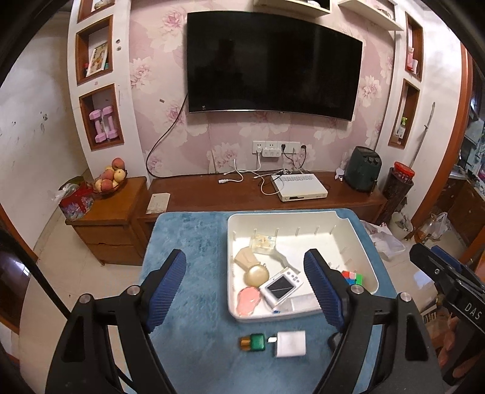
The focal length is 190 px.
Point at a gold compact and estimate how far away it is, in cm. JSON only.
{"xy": [256, 275], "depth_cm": 37.6}
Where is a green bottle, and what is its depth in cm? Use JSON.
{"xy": [255, 342], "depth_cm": 25.5}
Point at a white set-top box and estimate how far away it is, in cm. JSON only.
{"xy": [299, 188], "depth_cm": 107.9}
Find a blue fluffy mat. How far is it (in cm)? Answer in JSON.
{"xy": [194, 236], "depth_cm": 47.2}
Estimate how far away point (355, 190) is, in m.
1.171
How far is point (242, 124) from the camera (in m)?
1.047
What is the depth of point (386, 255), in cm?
107.2
